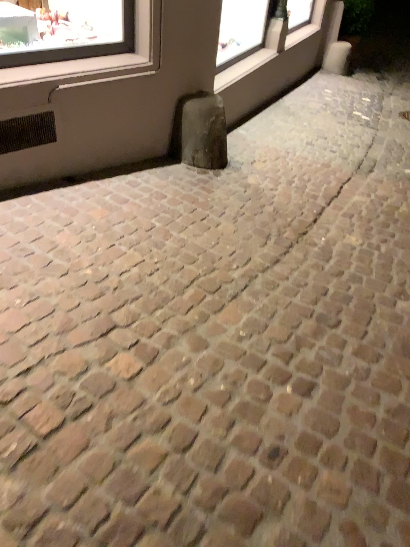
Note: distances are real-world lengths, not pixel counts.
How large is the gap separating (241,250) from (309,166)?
1532 mm

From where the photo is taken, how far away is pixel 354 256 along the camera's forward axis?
97.4 inches

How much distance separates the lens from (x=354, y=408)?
156 cm

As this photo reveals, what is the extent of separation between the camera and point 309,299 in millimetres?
2086

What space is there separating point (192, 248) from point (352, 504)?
1.40m

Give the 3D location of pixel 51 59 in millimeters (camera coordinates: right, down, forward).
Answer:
(-862, -1170, 2541)

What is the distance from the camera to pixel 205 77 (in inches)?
128

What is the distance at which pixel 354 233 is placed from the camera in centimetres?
272

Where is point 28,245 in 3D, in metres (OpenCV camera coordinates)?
(-0.83, -0.10, 2.12)

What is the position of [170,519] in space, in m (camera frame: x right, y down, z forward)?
(-0.09, 0.67, 1.19)

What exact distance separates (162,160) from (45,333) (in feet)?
5.90

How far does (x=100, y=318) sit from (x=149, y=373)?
345 millimetres

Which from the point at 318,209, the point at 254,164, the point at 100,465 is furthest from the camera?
the point at 254,164

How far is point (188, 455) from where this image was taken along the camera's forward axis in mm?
1350

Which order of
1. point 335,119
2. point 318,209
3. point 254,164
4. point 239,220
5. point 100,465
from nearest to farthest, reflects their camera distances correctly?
point 100,465, point 239,220, point 318,209, point 254,164, point 335,119

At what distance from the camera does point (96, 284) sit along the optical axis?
1979 millimetres

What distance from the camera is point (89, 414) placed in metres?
1.44

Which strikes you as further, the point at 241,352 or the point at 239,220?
the point at 239,220

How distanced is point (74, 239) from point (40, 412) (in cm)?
101

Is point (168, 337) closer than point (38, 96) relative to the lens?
Yes

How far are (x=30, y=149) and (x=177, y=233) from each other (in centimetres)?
93

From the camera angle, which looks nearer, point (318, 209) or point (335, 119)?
point (318, 209)

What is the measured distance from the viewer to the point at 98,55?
8.84ft
